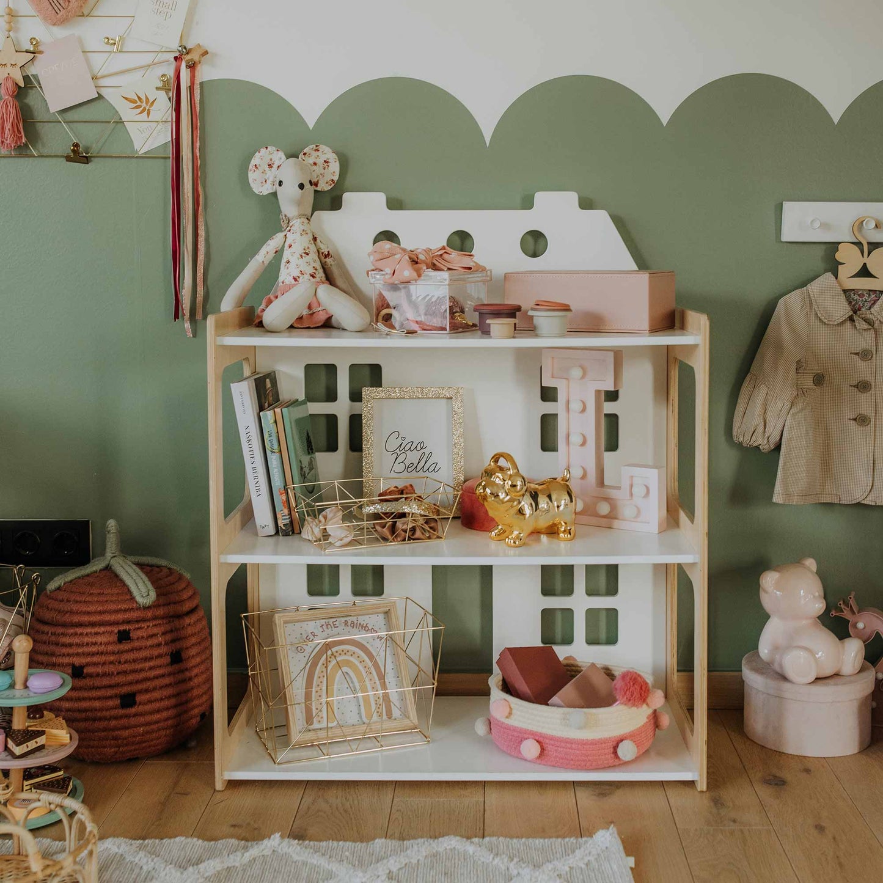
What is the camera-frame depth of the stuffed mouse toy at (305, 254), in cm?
191.3
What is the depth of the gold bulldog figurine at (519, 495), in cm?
180.0
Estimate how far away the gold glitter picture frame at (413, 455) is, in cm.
199.1
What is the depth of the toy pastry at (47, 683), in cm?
162.6
